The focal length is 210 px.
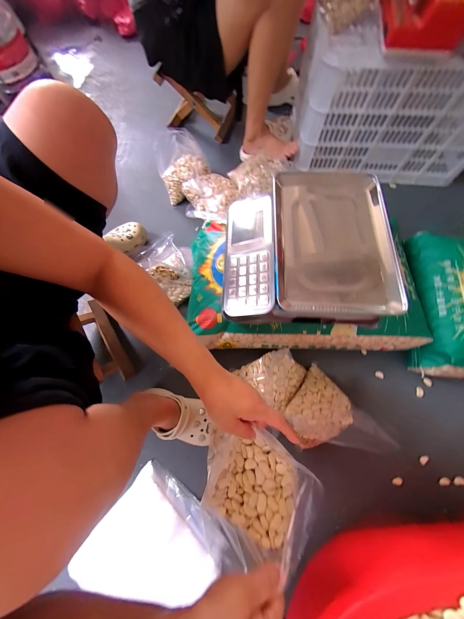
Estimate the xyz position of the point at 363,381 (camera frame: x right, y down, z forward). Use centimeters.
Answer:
(40.2, 22.0, 64.7)

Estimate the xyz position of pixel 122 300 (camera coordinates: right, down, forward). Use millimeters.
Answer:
(-141, -12, 271)

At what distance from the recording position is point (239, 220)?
544 mm

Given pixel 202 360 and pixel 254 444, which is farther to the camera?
pixel 254 444

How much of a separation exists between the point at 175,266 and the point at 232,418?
525mm

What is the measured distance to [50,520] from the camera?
0.159 m

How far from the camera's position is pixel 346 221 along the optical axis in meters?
0.458

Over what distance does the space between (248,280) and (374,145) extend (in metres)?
0.670

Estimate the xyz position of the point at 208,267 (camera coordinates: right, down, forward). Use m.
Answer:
(-0.062, -0.113, 0.566)

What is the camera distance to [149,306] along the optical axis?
279mm

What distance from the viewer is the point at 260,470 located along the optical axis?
1.143 feet

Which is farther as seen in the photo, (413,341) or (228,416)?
(413,341)

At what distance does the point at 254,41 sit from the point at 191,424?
1013 millimetres

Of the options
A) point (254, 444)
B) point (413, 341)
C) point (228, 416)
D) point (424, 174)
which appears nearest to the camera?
point (228, 416)

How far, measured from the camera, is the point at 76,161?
35.8 cm

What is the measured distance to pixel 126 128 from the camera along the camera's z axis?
1026 millimetres

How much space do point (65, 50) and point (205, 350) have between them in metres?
1.966

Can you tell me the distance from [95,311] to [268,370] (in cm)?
54.4

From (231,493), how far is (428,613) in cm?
29.3

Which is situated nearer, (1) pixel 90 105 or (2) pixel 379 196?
(1) pixel 90 105

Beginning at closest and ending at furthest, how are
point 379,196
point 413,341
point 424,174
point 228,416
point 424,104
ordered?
point 228,416 < point 379,196 < point 413,341 < point 424,104 < point 424,174

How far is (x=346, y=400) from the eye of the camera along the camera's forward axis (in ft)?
1.693

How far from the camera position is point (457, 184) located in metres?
0.775
